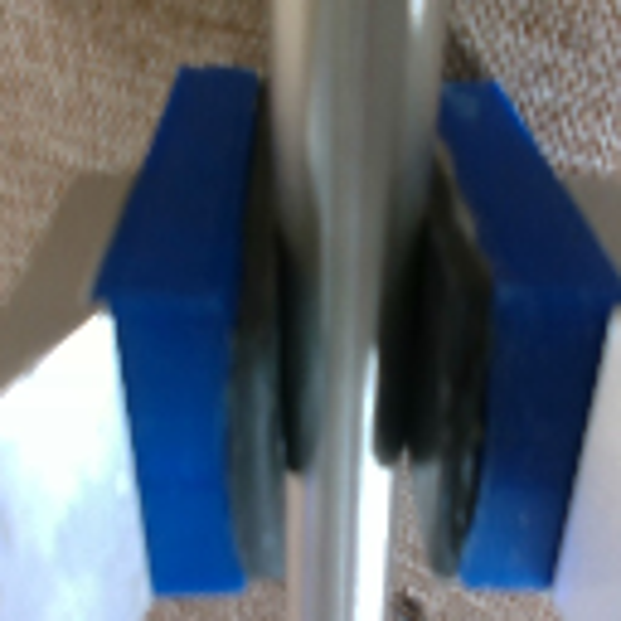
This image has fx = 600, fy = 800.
Q: please estimate depth for the spot at pixel <109, 80>
Options: 6.6 centimeters | 13.9 centimeters | 29.4 centimeters | 3.1 centimeters
A: 13.9 centimeters
Q: Estimate the camera's range to the spot at pixel <41, 186>.
Options: 15.2 centimeters | 8.1 centimeters
A: 15.2 centimeters
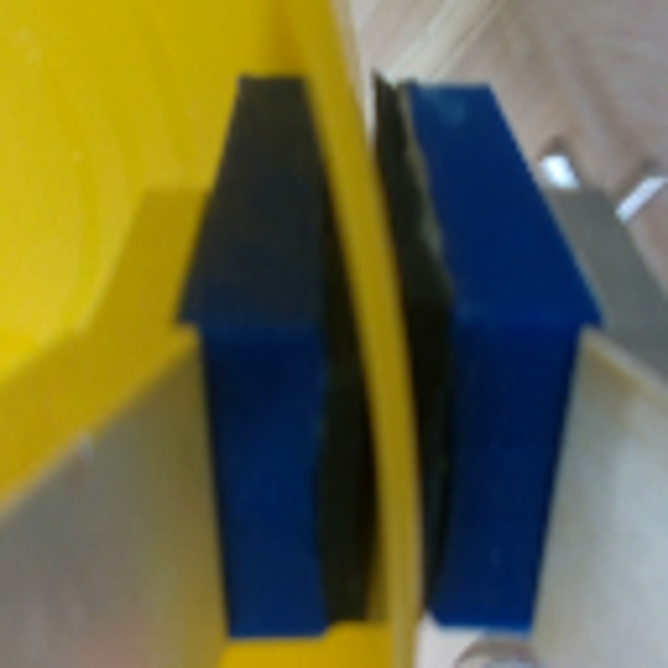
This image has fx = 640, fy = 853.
Q: please estimate depth for the spot at pixel <602, 106>
Options: 56.8 centimeters | 428.4 centimeters | 111.5 centimeters | 218.5 centimeters
A: 56.8 centimeters
Q: Estimate the camera's range to the spot at pixel <493, 33>.
Options: 54.5 centimeters | 30.3 centimeters
A: 54.5 centimeters
